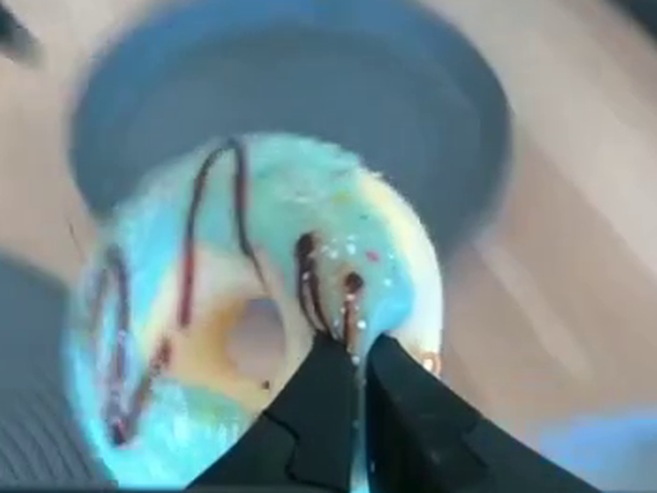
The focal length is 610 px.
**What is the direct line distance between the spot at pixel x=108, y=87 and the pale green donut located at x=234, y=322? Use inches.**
I'd say 8.4in.

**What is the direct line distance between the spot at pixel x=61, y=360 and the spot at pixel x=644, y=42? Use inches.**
I'd say 12.9in.

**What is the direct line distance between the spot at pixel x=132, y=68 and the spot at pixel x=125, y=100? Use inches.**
I'd say 0.7in.

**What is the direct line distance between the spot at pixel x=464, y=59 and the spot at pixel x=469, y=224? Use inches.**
I'd say 3.8in.

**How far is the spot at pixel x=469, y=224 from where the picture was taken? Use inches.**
Depth: 9.8in.

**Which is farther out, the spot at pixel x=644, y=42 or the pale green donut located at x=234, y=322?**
The spot at pixel x=644, y=42.

